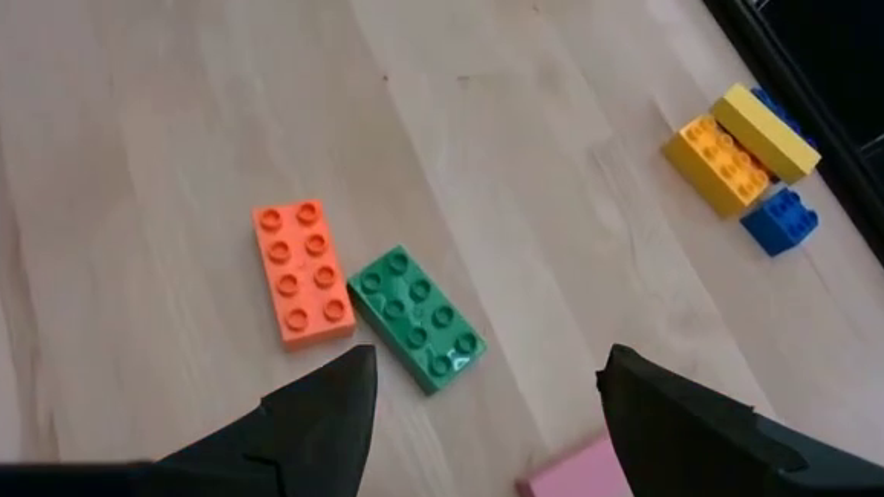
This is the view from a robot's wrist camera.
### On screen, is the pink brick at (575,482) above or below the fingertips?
Below.

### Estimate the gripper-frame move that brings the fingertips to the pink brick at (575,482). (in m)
Right: 0.047m, down: 0.106m, forward: 0.078m.

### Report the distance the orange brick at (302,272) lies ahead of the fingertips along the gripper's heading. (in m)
~0.107m.

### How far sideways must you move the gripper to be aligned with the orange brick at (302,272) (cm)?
Left: 7.4cm.

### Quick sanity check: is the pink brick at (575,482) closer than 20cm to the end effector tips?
Yes.

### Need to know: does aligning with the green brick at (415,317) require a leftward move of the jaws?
Yes.

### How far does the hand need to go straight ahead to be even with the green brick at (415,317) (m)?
~0.107m.

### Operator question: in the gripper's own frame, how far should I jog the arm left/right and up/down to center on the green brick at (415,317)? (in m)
Left: 0.025m, down: 0.039m.

